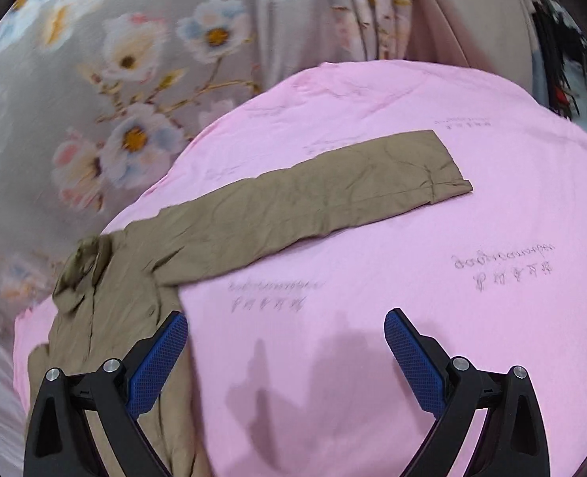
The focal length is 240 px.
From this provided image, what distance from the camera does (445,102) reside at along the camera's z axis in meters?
0.312

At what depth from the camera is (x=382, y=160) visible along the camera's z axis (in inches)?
10.21

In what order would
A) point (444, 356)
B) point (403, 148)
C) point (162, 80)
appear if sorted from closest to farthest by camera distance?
point (444, 356)
point (403, 148)
point (162, 80)

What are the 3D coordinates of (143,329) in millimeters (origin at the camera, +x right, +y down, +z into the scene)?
(-171, 103, 227)

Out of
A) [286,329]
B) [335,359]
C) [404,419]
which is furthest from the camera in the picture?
[286,329]

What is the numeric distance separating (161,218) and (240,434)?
34.0 centimetres

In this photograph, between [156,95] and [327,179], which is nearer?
[327,179]

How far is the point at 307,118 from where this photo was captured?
0.452m

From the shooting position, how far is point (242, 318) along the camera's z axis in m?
0.215

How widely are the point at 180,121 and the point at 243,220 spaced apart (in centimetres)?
40.2

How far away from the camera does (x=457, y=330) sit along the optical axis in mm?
131

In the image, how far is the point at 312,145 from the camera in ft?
1.212

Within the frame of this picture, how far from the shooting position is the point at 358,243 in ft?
0.708

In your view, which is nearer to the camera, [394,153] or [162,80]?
[394,153]

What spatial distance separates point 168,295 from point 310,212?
192 mm

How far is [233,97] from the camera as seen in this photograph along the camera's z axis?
0.524 m

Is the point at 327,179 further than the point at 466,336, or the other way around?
the point at 327,179

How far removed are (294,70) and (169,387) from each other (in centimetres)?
67.1

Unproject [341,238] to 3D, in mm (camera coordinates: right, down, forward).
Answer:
(45, 0, 229)

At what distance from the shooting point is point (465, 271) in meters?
0.153

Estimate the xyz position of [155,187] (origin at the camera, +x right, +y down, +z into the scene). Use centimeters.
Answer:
(-34.2, -12.9, 53.2)

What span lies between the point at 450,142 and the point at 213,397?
385mm

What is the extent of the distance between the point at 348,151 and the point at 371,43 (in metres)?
0.484
